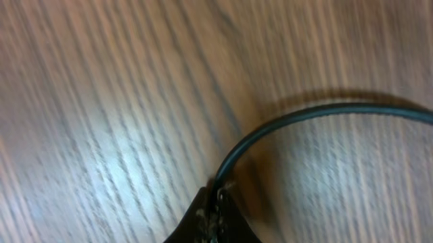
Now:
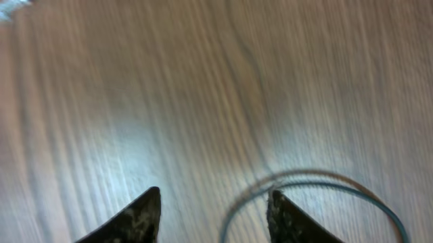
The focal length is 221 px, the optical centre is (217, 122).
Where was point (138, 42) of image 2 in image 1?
out of view
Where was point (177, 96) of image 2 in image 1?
out of view
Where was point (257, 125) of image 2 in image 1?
out of view
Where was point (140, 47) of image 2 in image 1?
out of view
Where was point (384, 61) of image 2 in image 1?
out of view
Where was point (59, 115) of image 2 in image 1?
out of view
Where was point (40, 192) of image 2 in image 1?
out of view
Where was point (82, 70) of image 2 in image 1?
out of view
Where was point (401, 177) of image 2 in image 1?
out of view
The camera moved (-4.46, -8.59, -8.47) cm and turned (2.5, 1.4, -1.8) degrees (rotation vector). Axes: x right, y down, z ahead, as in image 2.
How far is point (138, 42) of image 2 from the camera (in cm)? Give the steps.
Match in image 1: out of view, so can't triangulate
Depth by eye ≈ 16.9 cm
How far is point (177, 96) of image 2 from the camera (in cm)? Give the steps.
Match in image 1: out of view, so can't triangulate
Depth by eye ≈ 17.1 cm
